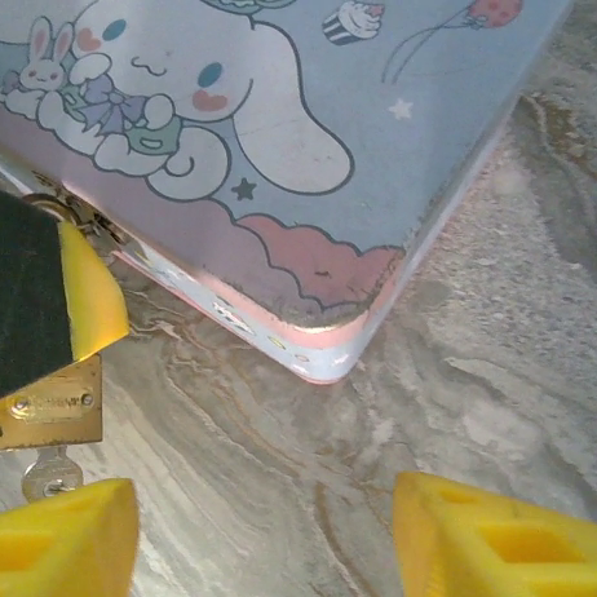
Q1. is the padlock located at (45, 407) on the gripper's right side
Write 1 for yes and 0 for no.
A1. 0

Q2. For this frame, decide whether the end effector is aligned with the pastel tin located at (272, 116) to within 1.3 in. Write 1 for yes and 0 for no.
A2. 0

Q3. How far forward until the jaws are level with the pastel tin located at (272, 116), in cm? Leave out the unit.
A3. 6.0

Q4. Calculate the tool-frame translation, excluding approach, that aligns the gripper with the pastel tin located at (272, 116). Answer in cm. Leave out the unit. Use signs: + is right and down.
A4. (0.2, -6.2)

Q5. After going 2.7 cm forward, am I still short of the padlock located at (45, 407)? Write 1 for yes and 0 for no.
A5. 1

